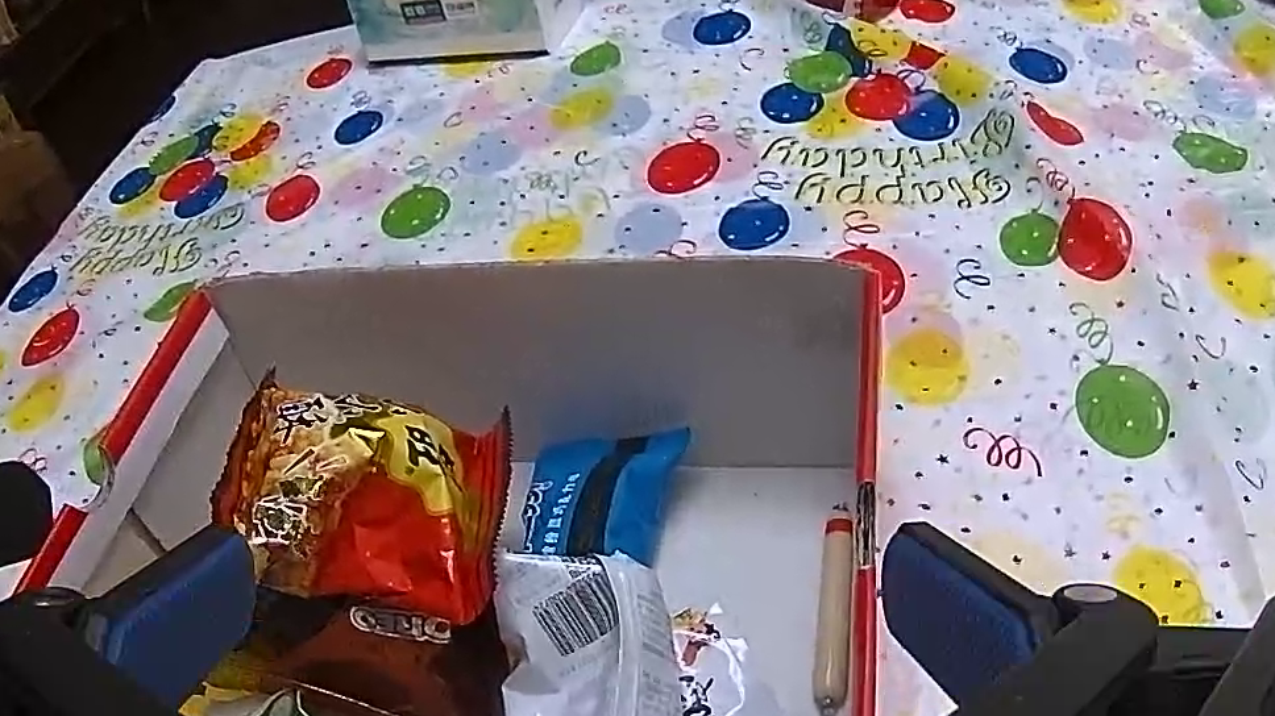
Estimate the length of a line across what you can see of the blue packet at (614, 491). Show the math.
Actual span ≈ 5.6 cm
Opposite edges: (531, 484), (670, 497)
Apparent span = √((670 - 531)² + (497 - 484)²) = 140 px
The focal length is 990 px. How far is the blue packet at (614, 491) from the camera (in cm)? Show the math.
Distance from the camera = focal length × actual span / apparent span = 990 × 5.6 / 140 = 39.6 cm
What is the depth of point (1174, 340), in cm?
38.8
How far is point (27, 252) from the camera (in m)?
0.88
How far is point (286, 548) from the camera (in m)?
0.28
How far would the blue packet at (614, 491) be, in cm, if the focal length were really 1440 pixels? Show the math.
Distance from the camera = focal length × actual span / apparent span = 1440 × 5.6 / 140 = 57.6 cm
